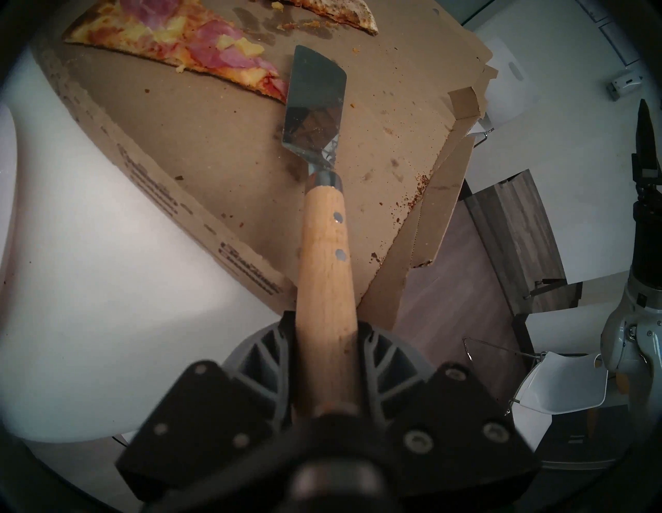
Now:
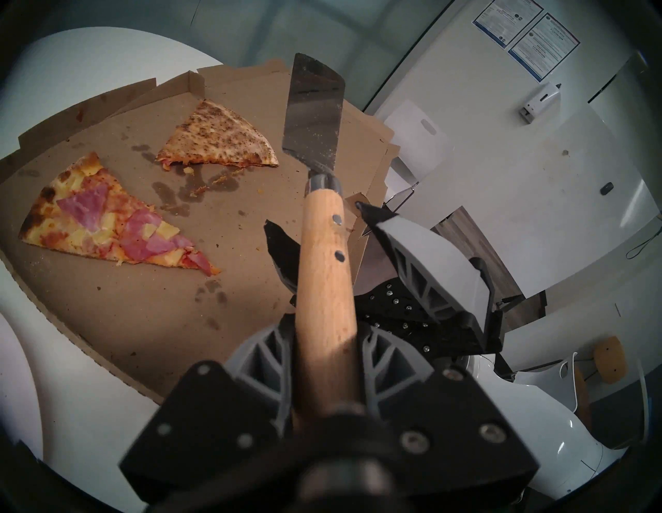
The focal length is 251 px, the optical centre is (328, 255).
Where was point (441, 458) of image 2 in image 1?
on the gripper
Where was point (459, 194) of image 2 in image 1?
[530, 154]
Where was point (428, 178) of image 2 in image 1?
[504, 127]
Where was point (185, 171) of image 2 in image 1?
[273, 5]
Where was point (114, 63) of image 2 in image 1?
out of view
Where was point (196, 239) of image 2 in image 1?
[281, 70]
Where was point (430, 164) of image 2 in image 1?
[510, 111]
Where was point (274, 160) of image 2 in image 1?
[374, 26]
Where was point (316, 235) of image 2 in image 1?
moved
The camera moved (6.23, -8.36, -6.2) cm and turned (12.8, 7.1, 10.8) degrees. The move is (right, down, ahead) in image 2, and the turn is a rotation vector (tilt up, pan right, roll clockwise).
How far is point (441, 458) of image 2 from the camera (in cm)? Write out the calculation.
Match in image 1: it moves with the camera, so can't triangulate
Depth by eye: about 4.5 cm
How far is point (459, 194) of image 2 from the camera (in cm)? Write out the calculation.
Match in image 1: (530, 154)
Lens distortion: too large to triangulate
Depth by eye: about 169.8 cm
